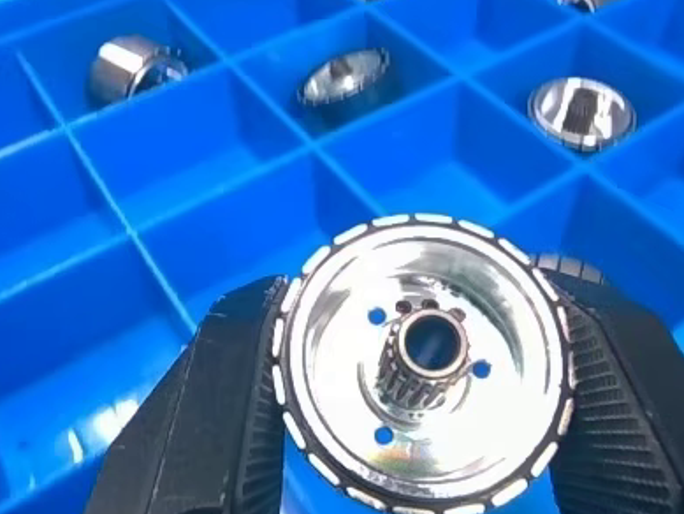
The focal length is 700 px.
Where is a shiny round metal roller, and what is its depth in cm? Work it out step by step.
Pixel: (424, 356)
Opposite edges: (275, 367), (568, 367)
Size in the image = 568 - 275 = 293 px
True size: about 3.4 cm
Distance = focal length * true size / size in the image = 700 * 3.4 / 293 = 8.1 cm
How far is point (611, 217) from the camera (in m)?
0.177
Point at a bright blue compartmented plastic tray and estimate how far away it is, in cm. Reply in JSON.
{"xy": [51, 247], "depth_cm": 20.9}
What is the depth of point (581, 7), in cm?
23.9
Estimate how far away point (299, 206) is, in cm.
20.0
